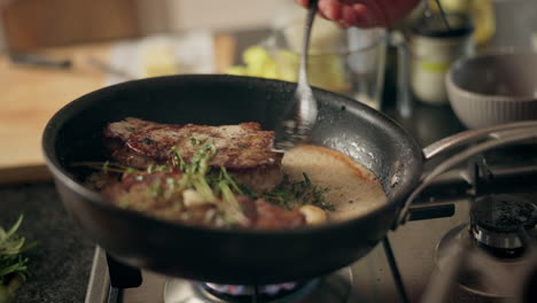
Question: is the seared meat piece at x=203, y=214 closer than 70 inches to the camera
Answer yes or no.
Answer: Yes.

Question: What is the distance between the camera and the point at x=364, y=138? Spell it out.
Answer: Thirty-two inches.

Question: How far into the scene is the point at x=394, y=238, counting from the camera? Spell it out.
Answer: Thirty-three inches.

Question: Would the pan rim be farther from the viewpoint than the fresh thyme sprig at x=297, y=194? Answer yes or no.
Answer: No.

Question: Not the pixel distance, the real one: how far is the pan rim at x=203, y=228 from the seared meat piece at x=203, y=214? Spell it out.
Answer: Three inches.

